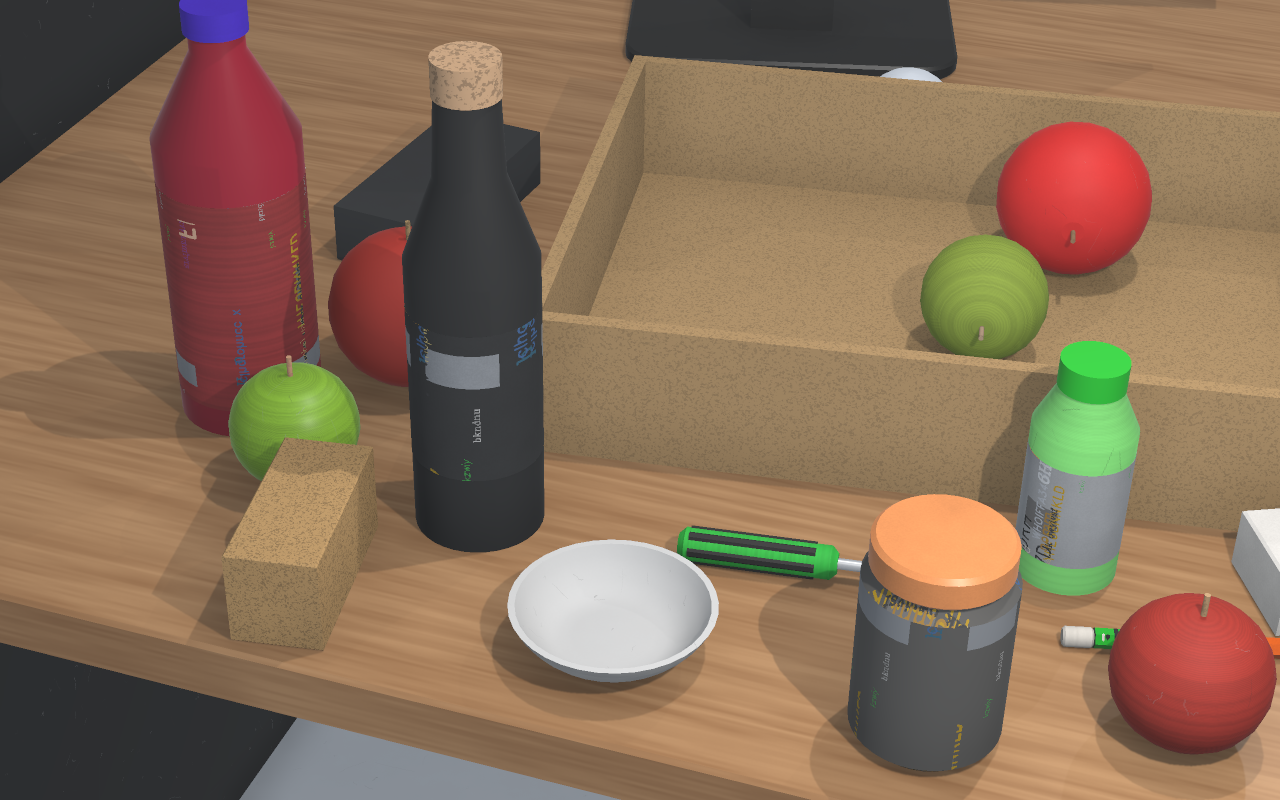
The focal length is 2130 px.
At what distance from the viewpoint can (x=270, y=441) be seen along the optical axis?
3.189 ft

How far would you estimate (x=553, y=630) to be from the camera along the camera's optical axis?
0.915 metres

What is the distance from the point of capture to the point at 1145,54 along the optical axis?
1435 millimetres

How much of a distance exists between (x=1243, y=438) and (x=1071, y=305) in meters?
0.206

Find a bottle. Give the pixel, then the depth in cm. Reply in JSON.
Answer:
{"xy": [1078, 473], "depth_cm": 91.2}

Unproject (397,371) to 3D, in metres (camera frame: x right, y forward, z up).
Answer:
(-0.119, 1.048, 0.014)

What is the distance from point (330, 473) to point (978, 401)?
0.296m

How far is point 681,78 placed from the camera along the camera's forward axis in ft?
4.056

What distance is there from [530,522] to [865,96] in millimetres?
383

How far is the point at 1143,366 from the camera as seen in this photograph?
3.617ft

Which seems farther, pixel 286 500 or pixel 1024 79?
pixel 1024 79

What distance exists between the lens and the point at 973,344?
42.42 inches

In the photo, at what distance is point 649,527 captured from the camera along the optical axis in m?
0.986

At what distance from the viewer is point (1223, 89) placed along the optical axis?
139.1 cm

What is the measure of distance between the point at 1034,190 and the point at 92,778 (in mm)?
801

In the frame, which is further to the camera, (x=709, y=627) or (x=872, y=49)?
(x=872, y=49)

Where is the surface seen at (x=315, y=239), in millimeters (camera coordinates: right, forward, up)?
(-184, 1206, 91)

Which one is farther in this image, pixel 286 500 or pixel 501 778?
pixel 501 778

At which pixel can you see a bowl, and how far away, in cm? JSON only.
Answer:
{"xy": [613, 609], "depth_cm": 92.9}
